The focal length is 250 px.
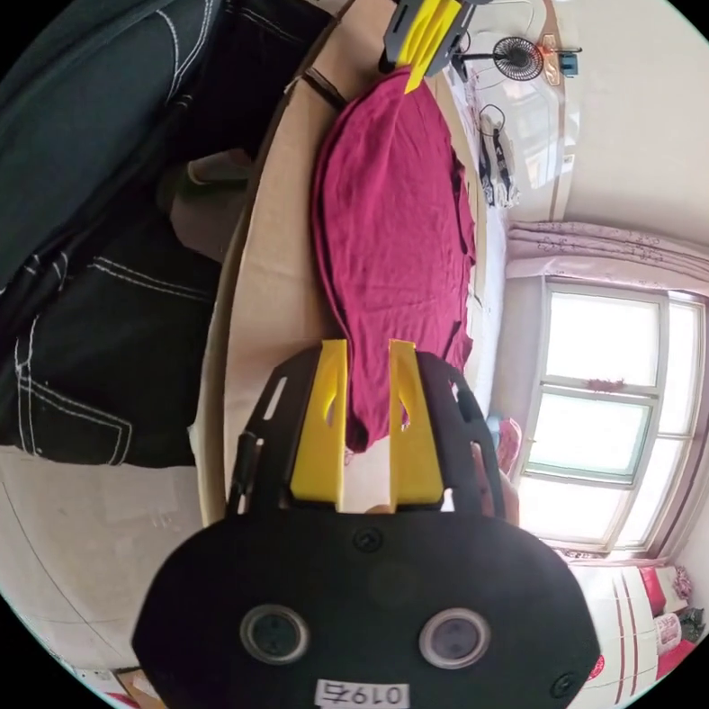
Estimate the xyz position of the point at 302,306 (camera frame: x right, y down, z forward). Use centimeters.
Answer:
(-4.0, -3.7, 19.1)

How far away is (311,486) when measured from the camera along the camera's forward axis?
0.06 meters

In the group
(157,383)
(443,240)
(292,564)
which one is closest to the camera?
(292,564)

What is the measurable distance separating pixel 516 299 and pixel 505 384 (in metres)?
0.94

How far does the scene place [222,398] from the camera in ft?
0.48

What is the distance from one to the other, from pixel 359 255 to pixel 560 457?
3434 mm

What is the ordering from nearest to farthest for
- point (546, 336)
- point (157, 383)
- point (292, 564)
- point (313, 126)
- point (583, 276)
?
point (292, 564) → point (157, 383) → point (313, 126) → point (583, 276) → point (546, 336)

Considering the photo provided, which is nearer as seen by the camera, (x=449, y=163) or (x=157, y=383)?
(x=157, y=383)

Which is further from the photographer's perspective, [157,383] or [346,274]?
[346,274]

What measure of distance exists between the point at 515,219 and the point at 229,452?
2994 mm

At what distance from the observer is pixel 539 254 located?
2048mm

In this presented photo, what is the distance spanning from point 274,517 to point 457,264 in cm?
60.1

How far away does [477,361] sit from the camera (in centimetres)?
102.3

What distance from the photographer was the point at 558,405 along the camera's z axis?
2302 mm

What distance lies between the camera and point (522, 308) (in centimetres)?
230.6

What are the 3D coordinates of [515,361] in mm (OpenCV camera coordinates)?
(1735, 86, 2396)

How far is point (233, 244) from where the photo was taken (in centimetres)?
14.0

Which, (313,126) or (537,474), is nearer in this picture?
(313,126)

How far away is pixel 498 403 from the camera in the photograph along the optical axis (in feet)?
8.20

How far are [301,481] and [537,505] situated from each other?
3.73 metres

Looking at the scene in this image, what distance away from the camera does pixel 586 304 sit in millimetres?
2098

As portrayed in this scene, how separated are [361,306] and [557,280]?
3121 mm

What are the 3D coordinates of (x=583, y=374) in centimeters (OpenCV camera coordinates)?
(260.6, 26.4, 215.1)
